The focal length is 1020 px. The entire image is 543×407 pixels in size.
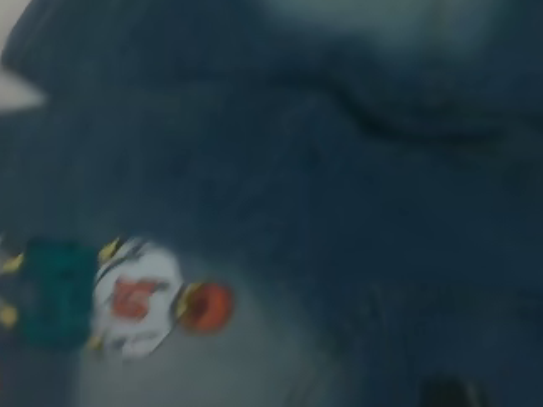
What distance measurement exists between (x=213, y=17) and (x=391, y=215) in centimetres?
15.7

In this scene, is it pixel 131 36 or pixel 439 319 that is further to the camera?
pixel 131 36

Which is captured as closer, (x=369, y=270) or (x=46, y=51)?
(x=369, y=270)

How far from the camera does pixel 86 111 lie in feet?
1.843

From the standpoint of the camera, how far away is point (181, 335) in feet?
1.596

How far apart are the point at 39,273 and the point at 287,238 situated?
14.1cm

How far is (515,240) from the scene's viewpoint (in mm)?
435

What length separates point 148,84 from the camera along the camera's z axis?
0.543m

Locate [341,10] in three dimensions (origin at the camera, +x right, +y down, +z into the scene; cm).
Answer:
(3.5, -9.9, 51.7)

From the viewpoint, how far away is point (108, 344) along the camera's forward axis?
1.659 ft

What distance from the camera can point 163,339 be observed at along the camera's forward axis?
0.491m

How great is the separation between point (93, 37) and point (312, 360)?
0.785ft

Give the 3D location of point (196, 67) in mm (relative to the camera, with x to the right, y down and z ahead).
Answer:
(-39, -71, 532)

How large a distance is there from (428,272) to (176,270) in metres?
0.125

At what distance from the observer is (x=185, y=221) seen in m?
0.502

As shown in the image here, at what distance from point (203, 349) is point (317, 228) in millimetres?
77

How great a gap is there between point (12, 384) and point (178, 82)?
174 millimetres

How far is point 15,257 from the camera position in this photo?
0.547 metres

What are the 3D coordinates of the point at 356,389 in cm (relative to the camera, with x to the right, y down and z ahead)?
(3.7, 8.1, 44.6)

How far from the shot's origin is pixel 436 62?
0.484 meters

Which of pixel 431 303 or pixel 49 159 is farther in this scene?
pixel 49 159
